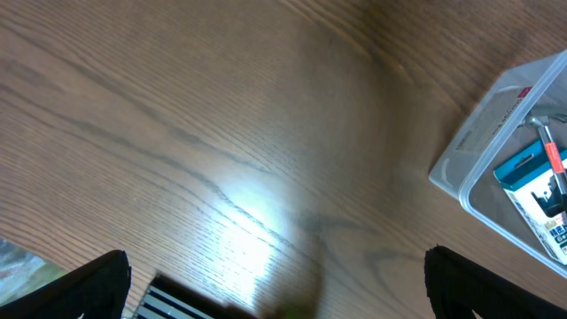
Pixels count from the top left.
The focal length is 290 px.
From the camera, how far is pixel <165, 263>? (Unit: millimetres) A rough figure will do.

389 mm.

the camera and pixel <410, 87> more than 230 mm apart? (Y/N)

Y.

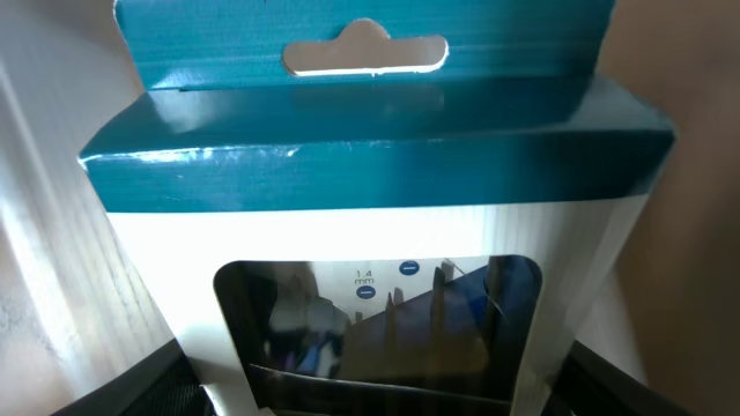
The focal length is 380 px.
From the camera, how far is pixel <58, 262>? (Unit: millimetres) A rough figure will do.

216 mm.

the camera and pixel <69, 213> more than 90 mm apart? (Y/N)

Y.

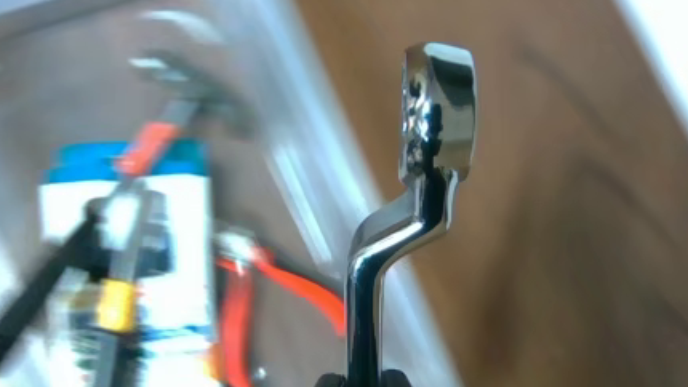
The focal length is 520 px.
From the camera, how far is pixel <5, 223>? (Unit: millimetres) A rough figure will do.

283 mm.

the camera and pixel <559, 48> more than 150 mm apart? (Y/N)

Y.

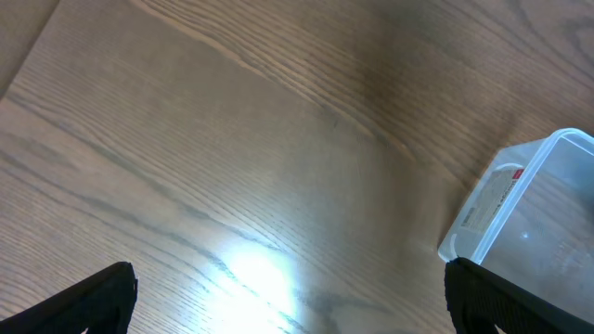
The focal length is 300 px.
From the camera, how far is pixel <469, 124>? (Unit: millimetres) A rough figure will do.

384 mm.

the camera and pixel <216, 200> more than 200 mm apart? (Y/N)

Y.

